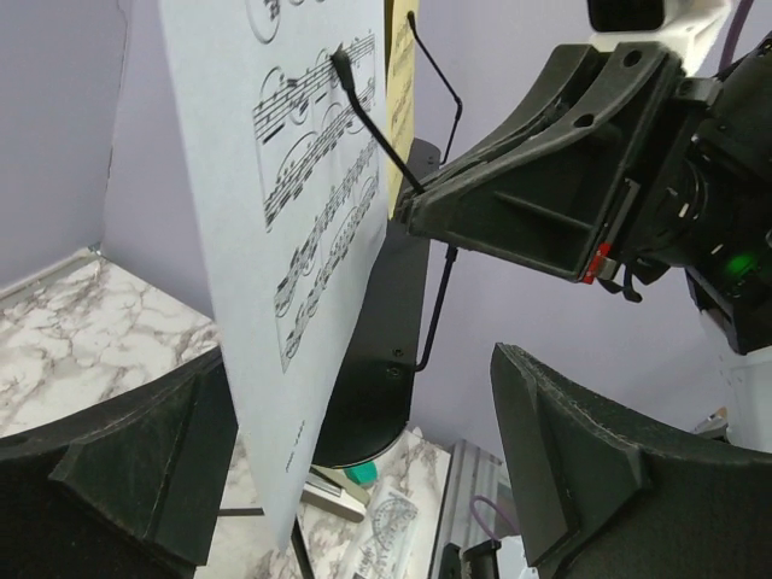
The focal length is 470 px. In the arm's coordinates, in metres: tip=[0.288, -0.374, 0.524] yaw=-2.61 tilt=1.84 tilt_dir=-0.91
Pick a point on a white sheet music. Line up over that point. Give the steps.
White sheet music: at (258, 151)
Going straight down, the gripper lands at: (317, 445)
Offset right in the image ~ -0.046 m
Offset up in the image ~ -0.024 m (as if seen from straight overhead; perspective puts the point's pixel above the landing spot)
Image right, in the arm's axes = (cos(yaw), sin(yaw)) = (cos(-2.61), sin(-2.61)) = (-0.862, -0.507)
Image up, in the arm's axes = (-sin(yaw), cos(yaw)) = (0.507, -0.862)
Move = offset right * image right + offset up * image up = -0.046 * (-0.862, -0.507) + (-0.024) * (0.507, -0.862) = (0.027, 0.044) m
Target = tip + move = (0.288, -0.374) + (0.027, 0.044) = (0.315, -0.330) m
Distance to move = sqrt(0.027**2 + 0.044**2) = 0.052 m
Lined up already (within 0.02 m)? 0.052 >= 0.02, so no
